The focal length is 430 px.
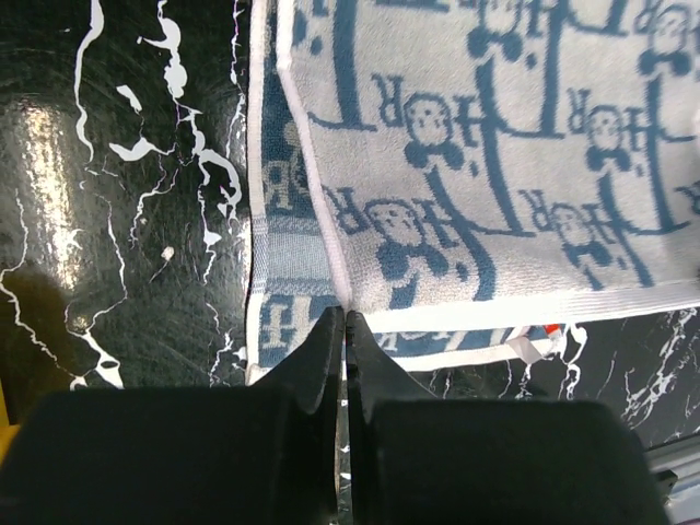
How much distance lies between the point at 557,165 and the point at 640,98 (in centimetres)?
7.2

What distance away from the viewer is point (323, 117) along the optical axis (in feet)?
0.599

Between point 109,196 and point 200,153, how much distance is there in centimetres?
4.2

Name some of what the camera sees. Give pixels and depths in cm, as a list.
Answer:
- towel (493, 164): 21.1 cm

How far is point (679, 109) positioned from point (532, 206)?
0.125 m

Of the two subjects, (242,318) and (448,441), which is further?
(242,318)

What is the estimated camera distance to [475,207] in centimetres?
19.8

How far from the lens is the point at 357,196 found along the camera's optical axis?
0.171 meters

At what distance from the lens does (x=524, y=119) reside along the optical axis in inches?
8.65

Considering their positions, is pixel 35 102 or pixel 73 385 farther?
pixel 73 385

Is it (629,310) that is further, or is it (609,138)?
(609,138)

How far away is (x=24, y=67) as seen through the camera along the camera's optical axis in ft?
0.505

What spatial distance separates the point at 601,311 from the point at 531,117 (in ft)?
0.342

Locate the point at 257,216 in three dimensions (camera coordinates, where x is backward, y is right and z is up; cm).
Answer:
(-20.7, -4.6, 2.5)

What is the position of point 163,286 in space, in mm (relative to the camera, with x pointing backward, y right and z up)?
(-204, -91, -9)

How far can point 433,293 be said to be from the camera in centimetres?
16.1

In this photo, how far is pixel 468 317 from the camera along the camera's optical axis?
0.172 meters

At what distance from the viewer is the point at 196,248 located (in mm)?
203
